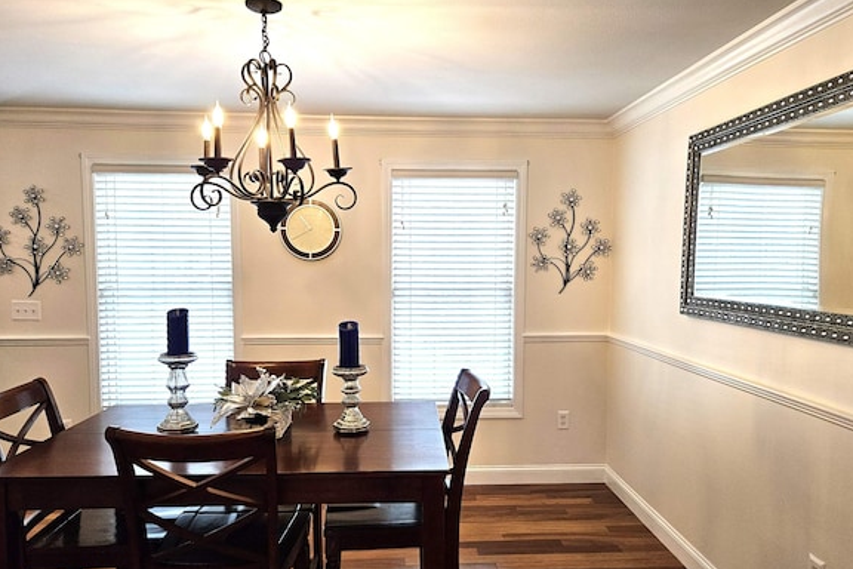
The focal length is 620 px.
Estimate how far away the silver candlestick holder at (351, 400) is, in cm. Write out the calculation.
Endpoints: (349, 367), (352, 435)
Physical size: about 25.6 cm
Apparent size = sqrt((352 - 349)^2 + (435 - 367)^2) = 68 px
Depth = focal length * physical size / apparent size = 620 * 25.6 / 68 = 233.4 cm
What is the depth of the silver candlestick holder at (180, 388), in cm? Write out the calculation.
Endpoints: (177, 355), (177, 433)
Physical size: about 29.0 cm
Apparent size = 433 - 355 = 78 px
Depth = focal length * physical size / apparent size = 620 * 29.0 / 78 = 230.5 cm
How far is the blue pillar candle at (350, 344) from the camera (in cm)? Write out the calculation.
Endpoints: (349, 320), (349, 369)
Physical size: about 17.8 cm
Apparent size = 369 - 320 = 49 px
Depth = focal length * physical size / apparent size = 620 * 17.8 / 49 = 225.2 cm
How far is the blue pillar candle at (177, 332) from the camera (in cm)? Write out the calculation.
Endpoints: (178, 307), (177, 356)
Physical size: about 17.4 cm
Apparent size = sqrt((178 - 177)^2 + (356 - 307)^2) = 49 px
Depth = focal length * physical size / apparent size = 620 * 17.4 / 49 = 220.2 cm
